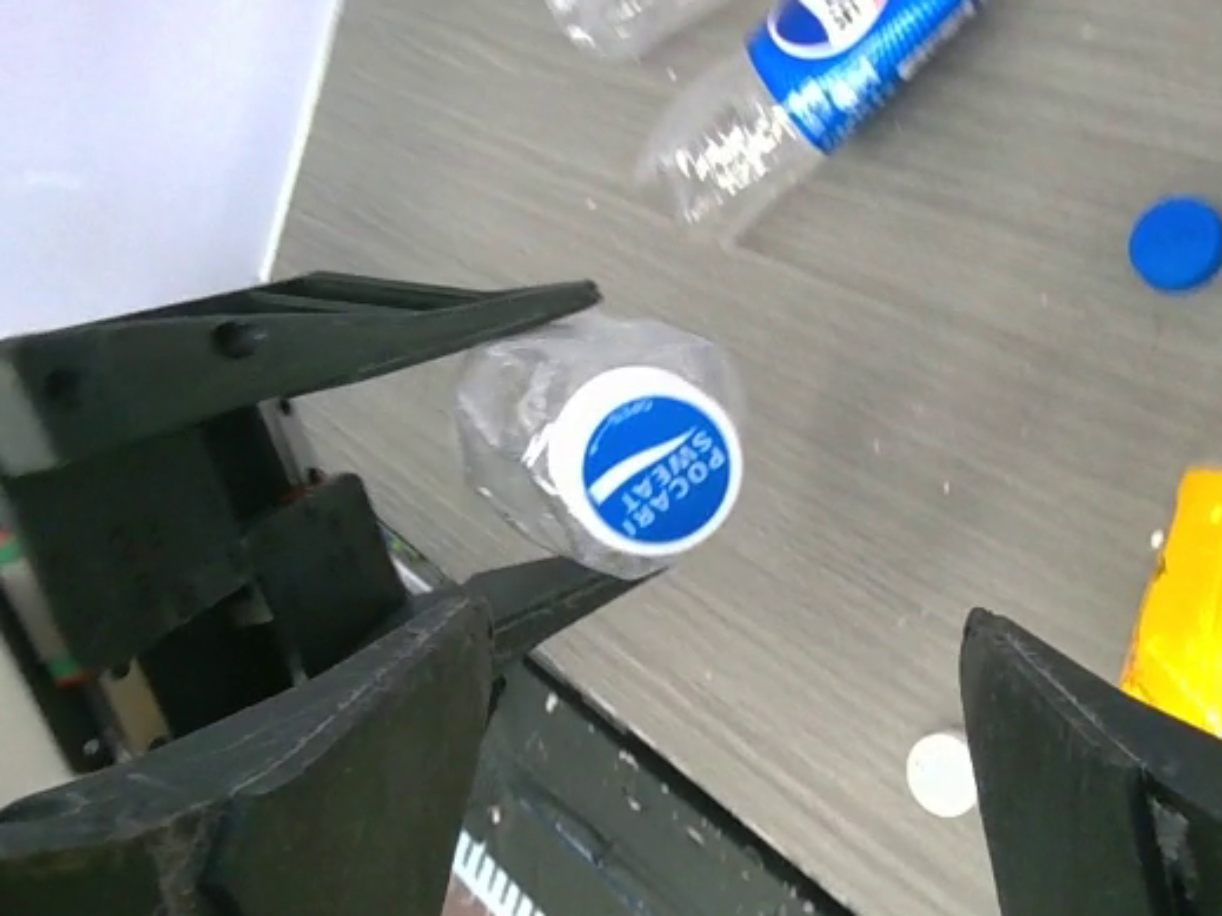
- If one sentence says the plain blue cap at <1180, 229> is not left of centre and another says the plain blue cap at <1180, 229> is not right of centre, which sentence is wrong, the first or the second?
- the second
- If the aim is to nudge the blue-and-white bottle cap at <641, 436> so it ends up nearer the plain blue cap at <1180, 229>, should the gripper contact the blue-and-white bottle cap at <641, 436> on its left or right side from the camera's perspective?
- left
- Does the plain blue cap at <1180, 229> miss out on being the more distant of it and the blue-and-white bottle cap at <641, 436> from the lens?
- no
